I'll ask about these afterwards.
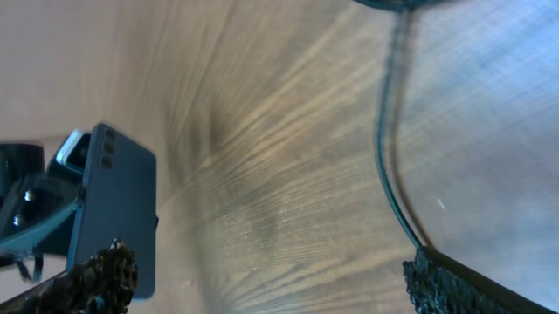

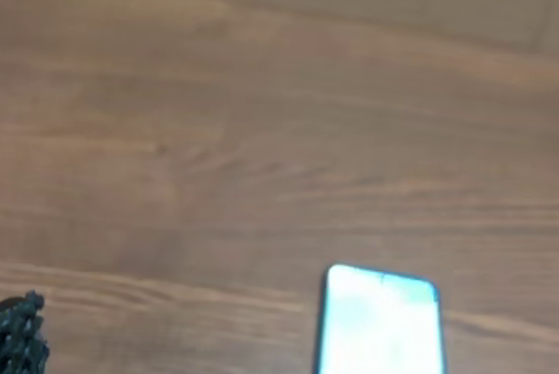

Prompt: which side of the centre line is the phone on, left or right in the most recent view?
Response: right

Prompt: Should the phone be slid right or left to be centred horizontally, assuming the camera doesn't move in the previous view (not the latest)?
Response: right

